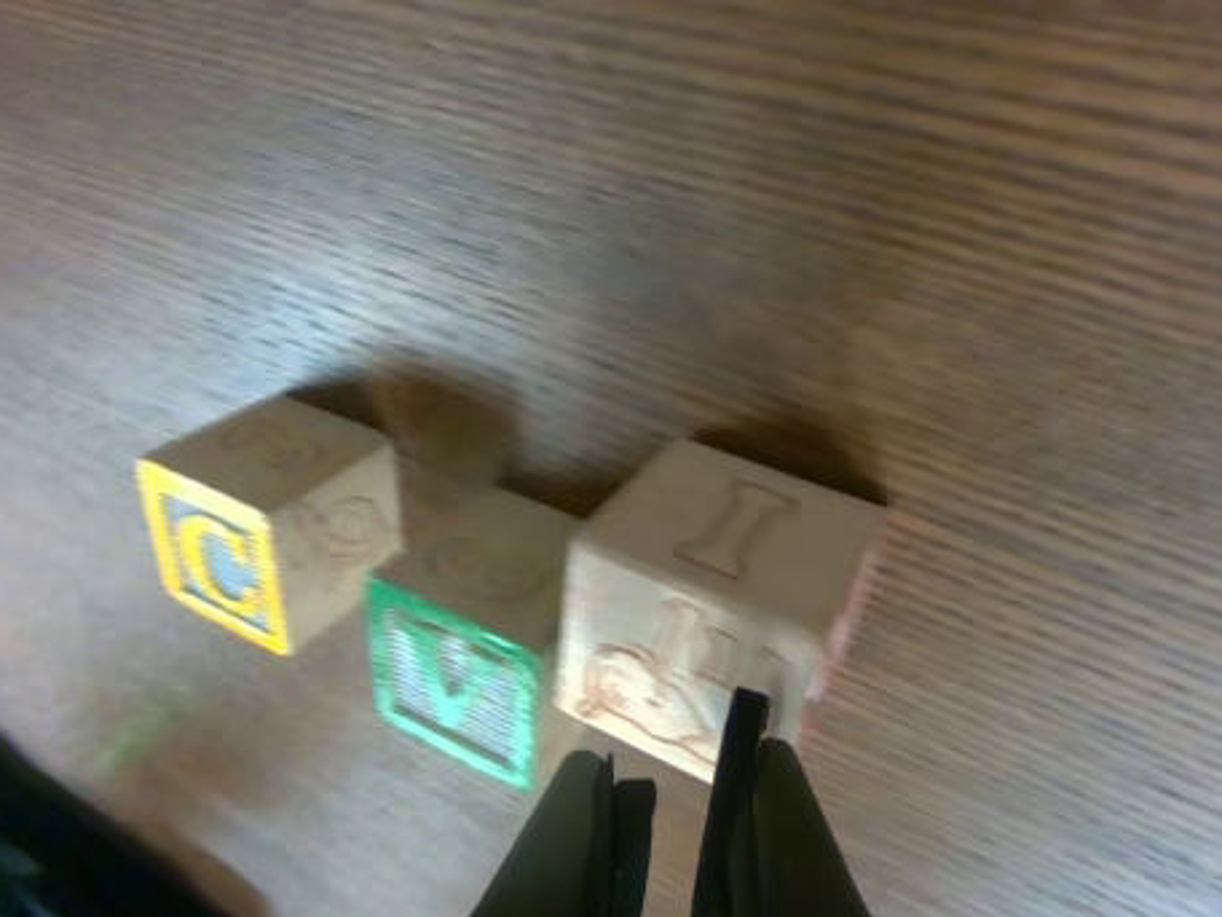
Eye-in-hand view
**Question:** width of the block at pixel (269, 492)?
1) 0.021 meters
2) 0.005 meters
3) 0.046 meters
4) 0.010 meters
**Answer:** 3) 0.046 meters

